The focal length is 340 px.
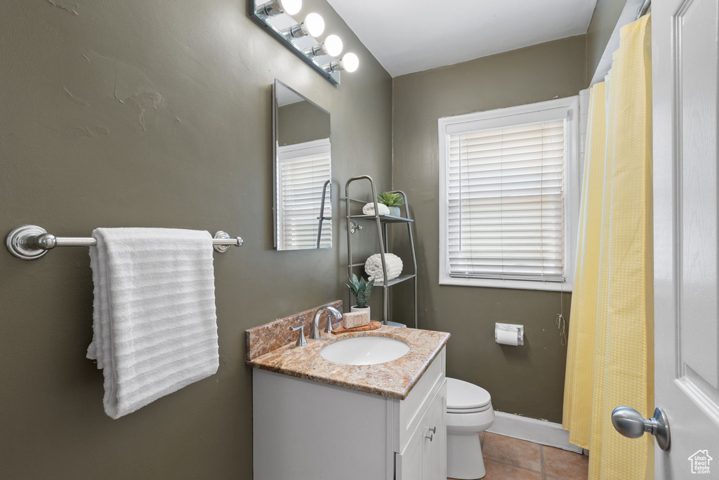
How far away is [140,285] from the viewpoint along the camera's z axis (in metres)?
0.75

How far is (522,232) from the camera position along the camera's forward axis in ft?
6.89

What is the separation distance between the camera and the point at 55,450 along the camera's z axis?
0.71 m

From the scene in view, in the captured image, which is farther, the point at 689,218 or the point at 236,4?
the point at 236,4

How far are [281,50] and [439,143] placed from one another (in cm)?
126

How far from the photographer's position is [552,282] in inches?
79.8

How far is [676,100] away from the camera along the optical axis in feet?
1.72

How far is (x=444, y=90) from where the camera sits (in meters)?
2.28

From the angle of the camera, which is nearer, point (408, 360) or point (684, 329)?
point (684, 329)

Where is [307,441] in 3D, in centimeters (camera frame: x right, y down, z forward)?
(-16, 63, 107)

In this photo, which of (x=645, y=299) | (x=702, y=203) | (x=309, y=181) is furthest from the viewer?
(x=309, y=181)

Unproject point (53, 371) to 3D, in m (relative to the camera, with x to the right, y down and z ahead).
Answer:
(-0.63, 0.27, 0.71)

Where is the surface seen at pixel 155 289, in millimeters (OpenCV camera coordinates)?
(-461, 113, 778)

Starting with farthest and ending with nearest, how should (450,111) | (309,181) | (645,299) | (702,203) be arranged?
(450,111), (309,181), (645,299), (702,203)

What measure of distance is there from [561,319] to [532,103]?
129 cm

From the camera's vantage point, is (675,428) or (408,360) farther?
(408,360)

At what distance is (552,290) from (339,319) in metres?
1.34

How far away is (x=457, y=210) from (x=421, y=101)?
0.78 metres

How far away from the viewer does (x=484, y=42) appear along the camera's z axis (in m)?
2.02

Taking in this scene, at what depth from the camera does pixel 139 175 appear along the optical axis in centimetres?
86

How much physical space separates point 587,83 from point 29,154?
2397 millimetres

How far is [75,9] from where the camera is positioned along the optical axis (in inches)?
29.3

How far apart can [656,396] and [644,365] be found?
646 mm
